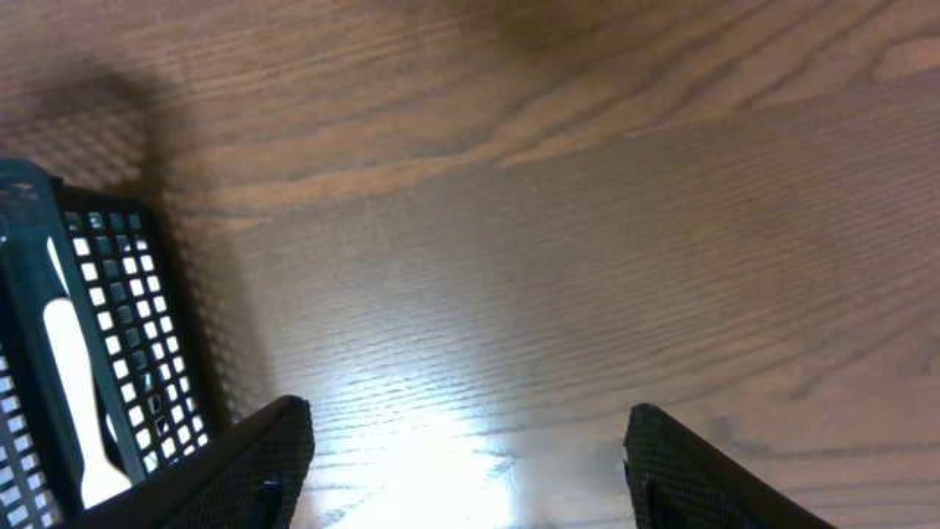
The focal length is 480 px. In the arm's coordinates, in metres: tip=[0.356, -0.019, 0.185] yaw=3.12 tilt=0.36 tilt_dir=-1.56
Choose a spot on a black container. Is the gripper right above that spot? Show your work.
Black container: at (74, 222)
Going straight down, the gripper lands at: (471, 298)
Error right in the image ≈ -0.186 m
Error up in the image ≈ 0.044 m
Image right, in the arm's axes = (cos(yaw), sin(yaw)) = (cos(3.12), sin(3.12)) = (-1.000, 0.022)
Image up, in the arm's axes = (-sin(yaw), cos(yaw)) = (-0.022, -1.000)
Move = error right × image right + error up × image up = -0.186 × (-1.000, 0.022) + 0.044 × (-0.022, -1.000) = (0.185, -0.048) m
Goal = tip + move = (0.356, -0.019) + (0.185, -0.048) = (0.541, -0.067) m
Length of the move = √(0.185² + (-0.048)²) = 0.191 m
Lined up (within 0.02 m)? 0.191 ≥ 0.02, so no
